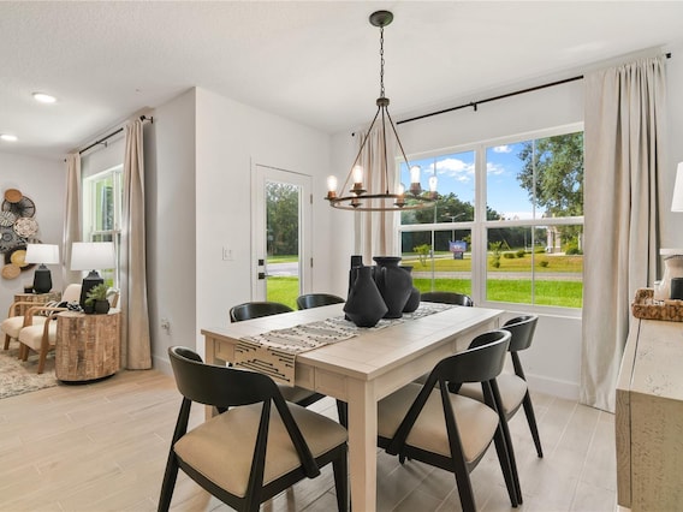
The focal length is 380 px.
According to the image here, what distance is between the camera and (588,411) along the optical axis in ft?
9.41

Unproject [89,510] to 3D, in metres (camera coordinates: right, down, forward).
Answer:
(-1.17, 1.18, 1.70)

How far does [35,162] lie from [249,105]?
4.15 m

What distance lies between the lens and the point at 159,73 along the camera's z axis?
9.93 feet

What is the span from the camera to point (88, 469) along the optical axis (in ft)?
6.60

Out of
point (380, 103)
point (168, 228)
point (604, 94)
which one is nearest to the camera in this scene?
point (380, 103)

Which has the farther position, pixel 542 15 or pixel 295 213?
pixel 295 213

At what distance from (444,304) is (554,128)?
71.4 inches

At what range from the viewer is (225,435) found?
142cm

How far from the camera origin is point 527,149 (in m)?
3.42

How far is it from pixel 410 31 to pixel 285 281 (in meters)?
2.67

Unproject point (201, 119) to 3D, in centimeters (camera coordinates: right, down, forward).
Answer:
(-126, -122, 333)

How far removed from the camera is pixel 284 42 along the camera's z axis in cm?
259

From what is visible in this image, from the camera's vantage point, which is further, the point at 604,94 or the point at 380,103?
the point at 604,94

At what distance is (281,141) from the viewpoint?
4087 mm

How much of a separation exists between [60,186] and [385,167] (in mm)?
5226

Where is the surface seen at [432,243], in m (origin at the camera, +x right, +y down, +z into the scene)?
(0.93, -0.13, 3.94)

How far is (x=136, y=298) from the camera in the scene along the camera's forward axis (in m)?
3.72

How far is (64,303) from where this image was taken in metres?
3.96

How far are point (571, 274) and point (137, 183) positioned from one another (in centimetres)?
414

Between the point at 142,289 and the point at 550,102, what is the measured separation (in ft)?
13.5

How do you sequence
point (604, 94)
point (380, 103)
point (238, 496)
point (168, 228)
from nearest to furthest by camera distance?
point (238, 496), point (380, 103), point (604, 94), point (168, 228)
